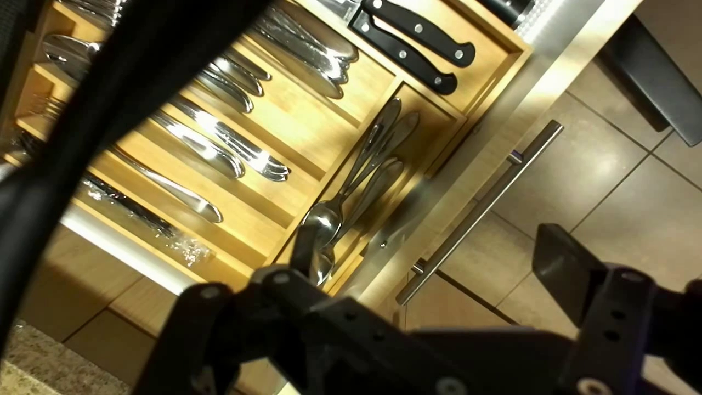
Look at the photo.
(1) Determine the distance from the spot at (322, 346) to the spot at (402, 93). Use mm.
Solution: About 298 mm.
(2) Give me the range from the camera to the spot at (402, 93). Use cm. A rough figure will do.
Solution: About 36 cm.
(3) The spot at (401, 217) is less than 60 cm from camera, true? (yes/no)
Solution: Yes.
